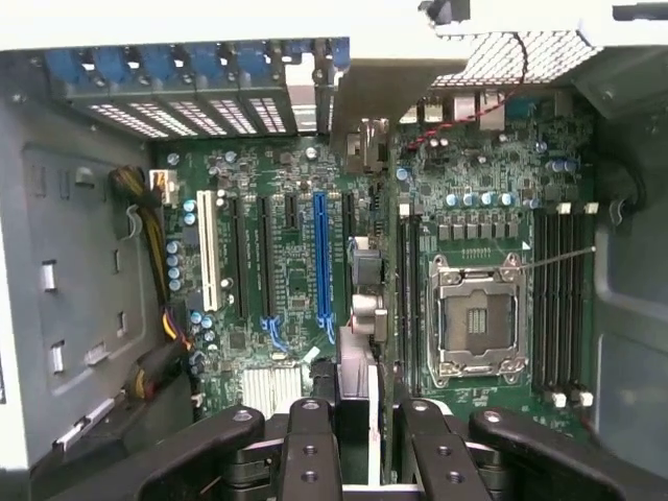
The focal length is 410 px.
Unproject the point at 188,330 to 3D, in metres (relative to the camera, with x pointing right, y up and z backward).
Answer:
(-0.107, -0.056, -0.305)

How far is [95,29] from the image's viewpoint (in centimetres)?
14.8

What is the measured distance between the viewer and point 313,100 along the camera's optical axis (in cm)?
21.7

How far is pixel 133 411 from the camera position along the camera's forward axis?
22.5 centimetres

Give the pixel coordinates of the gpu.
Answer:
(361,265)

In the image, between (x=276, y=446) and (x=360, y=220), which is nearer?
(x=276, y=446)

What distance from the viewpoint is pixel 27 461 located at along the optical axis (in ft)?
0.549

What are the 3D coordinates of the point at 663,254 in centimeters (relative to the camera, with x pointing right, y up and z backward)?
(20.6, 0.1, -25.3)

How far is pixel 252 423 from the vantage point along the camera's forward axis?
9.8cm

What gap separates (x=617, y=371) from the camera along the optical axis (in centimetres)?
29.4

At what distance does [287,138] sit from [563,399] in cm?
28.1

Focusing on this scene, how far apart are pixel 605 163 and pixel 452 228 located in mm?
119

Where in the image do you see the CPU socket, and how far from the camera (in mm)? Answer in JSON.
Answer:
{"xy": [475, 319], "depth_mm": 311}

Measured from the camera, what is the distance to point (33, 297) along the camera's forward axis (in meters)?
0.175

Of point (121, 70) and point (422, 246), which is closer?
point (121, 70)

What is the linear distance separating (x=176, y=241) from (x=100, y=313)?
0.286 ft

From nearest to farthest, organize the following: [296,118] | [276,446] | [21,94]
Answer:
[276,446]
[21,94]
[296,118]

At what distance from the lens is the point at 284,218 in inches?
11.97

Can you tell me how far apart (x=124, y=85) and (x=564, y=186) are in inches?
11.67
